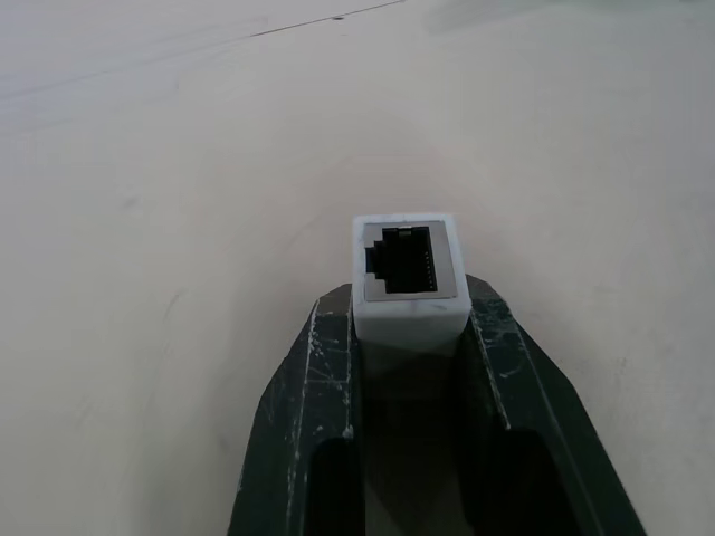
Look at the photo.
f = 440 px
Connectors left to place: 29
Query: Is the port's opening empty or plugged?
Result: The port's opening is empty.
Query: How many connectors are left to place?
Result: 29 connectors
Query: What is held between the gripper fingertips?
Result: A small block with a network-style socket
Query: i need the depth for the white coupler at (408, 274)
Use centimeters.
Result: ~8.1 centimeters
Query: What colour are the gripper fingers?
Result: Black
